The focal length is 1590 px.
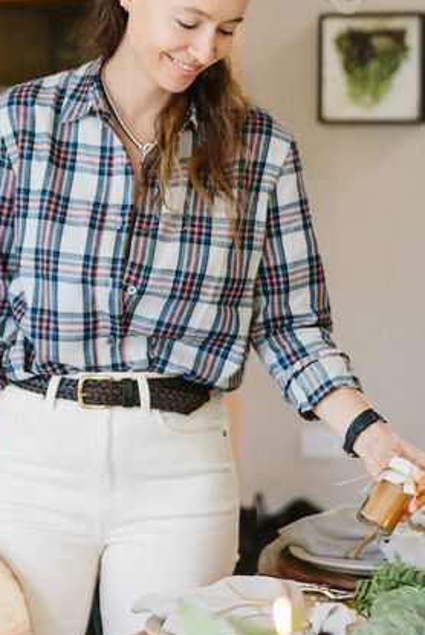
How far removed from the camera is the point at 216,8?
193cm

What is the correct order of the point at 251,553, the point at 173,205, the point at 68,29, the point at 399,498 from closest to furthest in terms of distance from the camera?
the point at 399,498 < the point at 173,205 < the point at 251,553 < the point at 68,29

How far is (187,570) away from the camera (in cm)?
204

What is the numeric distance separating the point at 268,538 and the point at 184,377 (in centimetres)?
215

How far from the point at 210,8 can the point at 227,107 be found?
0.69 feet

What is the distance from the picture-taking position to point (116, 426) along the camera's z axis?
2001 millimetres

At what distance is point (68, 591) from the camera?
79.7 inches

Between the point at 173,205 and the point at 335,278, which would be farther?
the point at 335,278

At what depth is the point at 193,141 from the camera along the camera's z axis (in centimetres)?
211

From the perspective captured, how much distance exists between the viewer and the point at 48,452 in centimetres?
202

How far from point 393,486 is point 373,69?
2574 millimetres

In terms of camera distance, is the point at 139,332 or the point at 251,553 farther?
the point at 251,553

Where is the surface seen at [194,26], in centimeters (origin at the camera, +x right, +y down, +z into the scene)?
(-2, -36, 193)

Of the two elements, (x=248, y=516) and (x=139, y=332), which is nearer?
(x=139, y=332)

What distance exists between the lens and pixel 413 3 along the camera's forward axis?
414cm

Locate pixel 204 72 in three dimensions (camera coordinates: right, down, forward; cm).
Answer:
(-1, -33, 210)

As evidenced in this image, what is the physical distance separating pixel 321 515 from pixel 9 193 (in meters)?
0.60

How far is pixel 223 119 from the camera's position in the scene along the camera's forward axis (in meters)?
2.10

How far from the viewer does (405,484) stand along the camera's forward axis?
1.76 metres

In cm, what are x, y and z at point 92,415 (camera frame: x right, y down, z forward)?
(-15, 12, 201)

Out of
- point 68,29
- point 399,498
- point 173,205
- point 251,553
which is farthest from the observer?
point 68,29

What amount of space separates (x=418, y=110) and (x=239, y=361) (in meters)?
2.21

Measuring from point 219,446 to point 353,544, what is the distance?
0.22 m
